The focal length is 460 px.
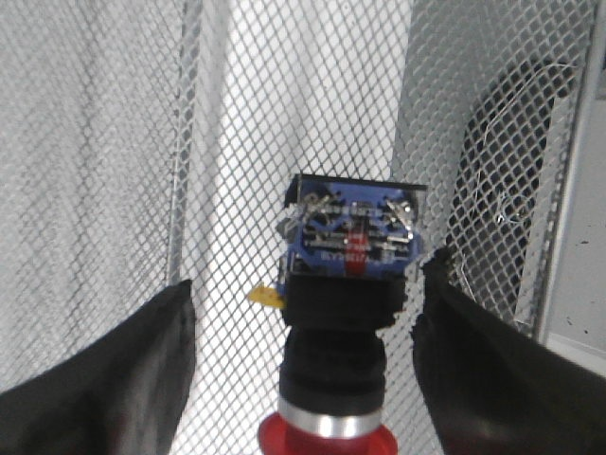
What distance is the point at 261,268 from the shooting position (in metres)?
0.24

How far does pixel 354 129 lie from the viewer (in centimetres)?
23.3

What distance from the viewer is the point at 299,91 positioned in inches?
9.13

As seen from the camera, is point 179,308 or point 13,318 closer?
point 179,308

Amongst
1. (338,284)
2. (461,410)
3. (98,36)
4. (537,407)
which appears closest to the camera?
(537,407)

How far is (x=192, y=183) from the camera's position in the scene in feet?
0.79

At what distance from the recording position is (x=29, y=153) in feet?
0.76

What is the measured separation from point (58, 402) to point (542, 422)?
68 millimetres

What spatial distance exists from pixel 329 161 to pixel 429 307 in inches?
5.38

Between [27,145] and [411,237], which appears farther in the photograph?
[27,145]

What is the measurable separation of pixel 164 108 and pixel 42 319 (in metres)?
0.12

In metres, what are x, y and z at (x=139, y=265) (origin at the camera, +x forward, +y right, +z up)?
(0.245, -0.086, -0.031)

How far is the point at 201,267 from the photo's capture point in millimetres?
247

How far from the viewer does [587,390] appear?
69mm

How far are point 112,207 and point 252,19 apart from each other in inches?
4.58

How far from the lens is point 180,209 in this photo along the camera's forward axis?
0.24m

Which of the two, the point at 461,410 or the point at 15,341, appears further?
the point at 15,341

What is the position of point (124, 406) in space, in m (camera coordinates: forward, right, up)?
(0.074, -0.028, -0.032)

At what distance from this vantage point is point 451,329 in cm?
9.6

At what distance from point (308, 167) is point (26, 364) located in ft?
0.58

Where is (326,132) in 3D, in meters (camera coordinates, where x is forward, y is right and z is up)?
(0.234, 0.011, 0.037)

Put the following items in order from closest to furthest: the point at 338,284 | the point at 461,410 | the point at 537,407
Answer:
1. the point at 537,407
2. the point at 461,410
3. the point at 338,284

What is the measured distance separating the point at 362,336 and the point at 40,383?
7.8 cm
